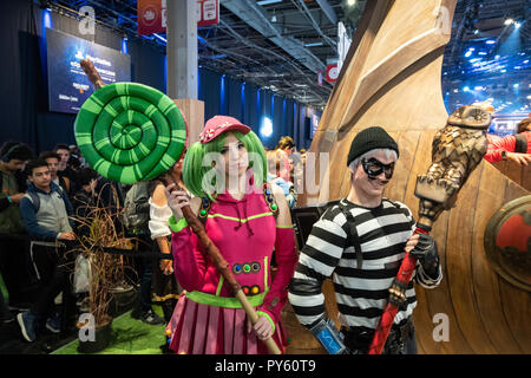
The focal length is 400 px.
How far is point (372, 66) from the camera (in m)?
2.089
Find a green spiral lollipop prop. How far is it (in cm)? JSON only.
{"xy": [130, 132], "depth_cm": 154.2}
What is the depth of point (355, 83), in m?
2.135
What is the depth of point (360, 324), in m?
1.499
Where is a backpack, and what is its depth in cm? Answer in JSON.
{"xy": [136, 208], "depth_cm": 342.7}
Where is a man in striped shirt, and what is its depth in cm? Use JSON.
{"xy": [365, 253], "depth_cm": 146.8}
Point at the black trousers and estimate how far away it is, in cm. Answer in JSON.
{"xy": [52, 278], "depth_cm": 324.5}
